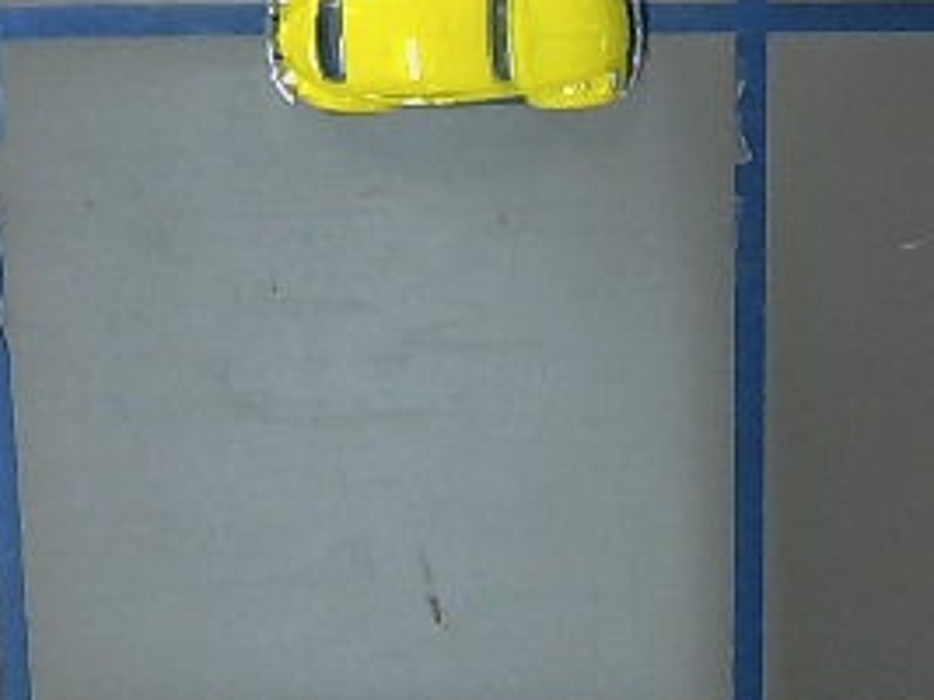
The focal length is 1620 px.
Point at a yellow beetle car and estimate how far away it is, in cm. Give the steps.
Position in the image: (540, 26)
Opposite edges: (271, 38), (645, 27)
Apparent size = √((645 - 271)² + (38 - 27)²) = 374 px
Actual size ≈ 11.3 cm
Depth = focal length · actual size / apparent size = 1620 · 11.3 / 374 = 48.9 cm
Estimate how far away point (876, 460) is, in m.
0.53
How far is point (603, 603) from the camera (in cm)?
53.5
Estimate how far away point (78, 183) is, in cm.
51.3
